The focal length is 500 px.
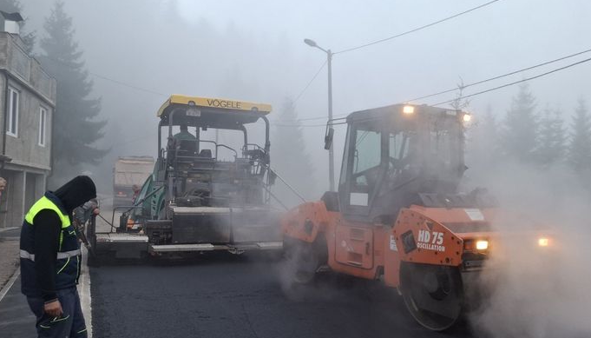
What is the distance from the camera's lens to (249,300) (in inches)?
239

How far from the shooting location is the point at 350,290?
6.75m

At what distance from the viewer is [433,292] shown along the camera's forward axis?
4.74 meters

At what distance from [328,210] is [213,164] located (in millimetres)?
3702

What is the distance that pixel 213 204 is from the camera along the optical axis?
899 cm

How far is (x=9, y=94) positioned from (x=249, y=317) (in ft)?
43.2

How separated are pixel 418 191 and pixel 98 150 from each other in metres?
41.0

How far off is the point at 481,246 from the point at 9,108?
15.1 m

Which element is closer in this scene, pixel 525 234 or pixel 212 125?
pixel 525 234

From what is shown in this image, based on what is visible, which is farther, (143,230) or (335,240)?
(143,230)

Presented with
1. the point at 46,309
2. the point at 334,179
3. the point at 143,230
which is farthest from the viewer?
the point at 334,179

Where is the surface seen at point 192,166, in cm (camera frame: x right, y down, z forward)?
(-194, -5, 931)

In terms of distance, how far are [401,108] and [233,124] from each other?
5.38 meters

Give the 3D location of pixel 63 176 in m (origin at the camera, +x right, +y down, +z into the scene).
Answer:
(-19.44, 0.66, 41.61)

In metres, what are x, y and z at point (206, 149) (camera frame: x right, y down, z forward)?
(-1.74, -0.37, 9.72)

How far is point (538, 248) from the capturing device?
4707 millimetres

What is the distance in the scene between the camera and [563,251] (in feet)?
15.9

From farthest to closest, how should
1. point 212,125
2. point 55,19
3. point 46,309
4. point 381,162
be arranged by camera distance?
point 55,19
point 212,125
point 381,162
point 46,309

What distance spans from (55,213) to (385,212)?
3531mm

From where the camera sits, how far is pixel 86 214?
26.3 ft

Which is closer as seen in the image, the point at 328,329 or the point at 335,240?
the point at 328,329

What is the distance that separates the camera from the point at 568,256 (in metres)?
4.85

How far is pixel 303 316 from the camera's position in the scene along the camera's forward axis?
17.8ft
